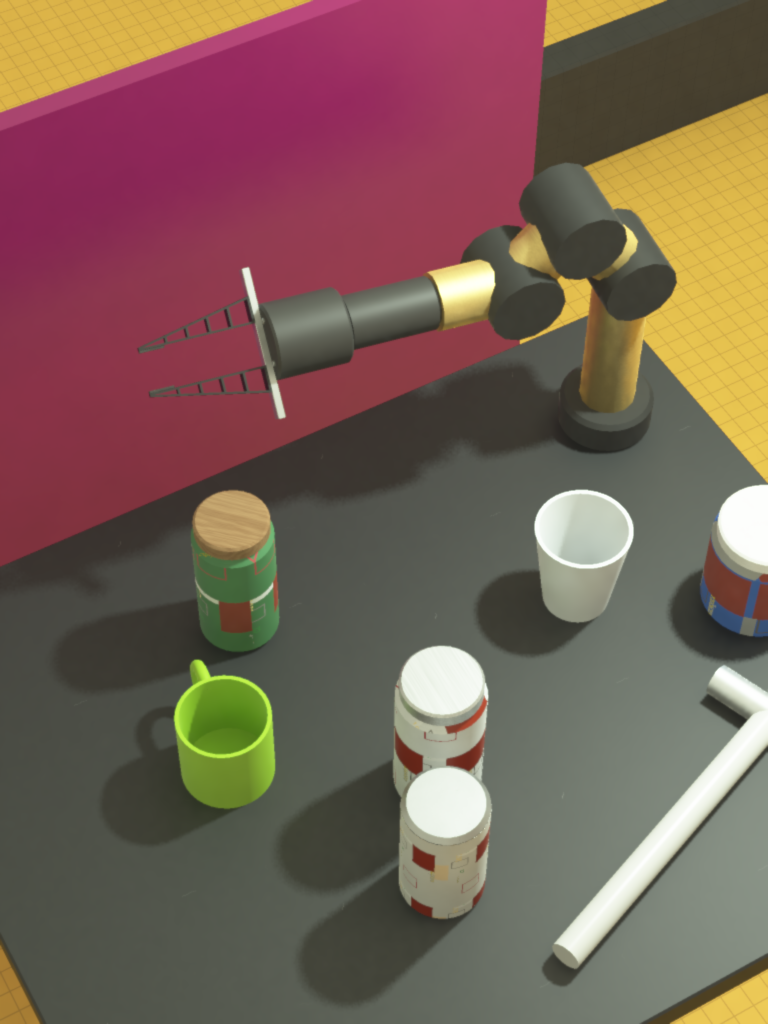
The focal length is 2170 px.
> Let me know the depth of the mug at (223,731). [m] Answer in JSON.
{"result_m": 1.75}
> Let me know the depth of the can at (444,841). [m] Answer in JSON.
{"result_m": 1.56}
> Let me know the depth of the cup at (581,541). [m] Answer in JSON.
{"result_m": 1.83}
> Let me know the depth of pixel (282,375). [m] Answer in JSON.
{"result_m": 1.70}
> Let me know the depth of the jar at (439,714). [m] Answer in JSON.
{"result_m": 1.59}
